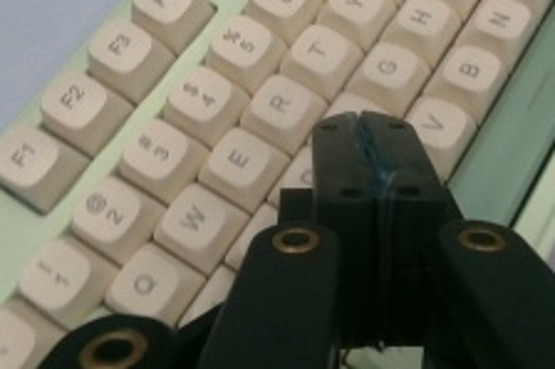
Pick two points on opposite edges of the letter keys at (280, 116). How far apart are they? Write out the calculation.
Real span ≈ 1.7 cm
Edge pixels: (265, 139), (301, 85)
Apparent span = √((301 − 265)² + (139 − 85)²) = 65 px
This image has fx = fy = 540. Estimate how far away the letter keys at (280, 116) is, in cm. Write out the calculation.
Depth = focal length × real span ÷ apparent span = 540 × 1.7 ÷ 65 = 14.1 cm
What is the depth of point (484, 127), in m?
0.139
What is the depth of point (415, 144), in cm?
10.2
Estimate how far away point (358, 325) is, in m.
0.089
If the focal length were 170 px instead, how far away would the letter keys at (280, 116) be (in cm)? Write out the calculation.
Depth = focal length × real span ÷ apparent span = 170 × 1.7 ÷ 65 = 4.4 cm
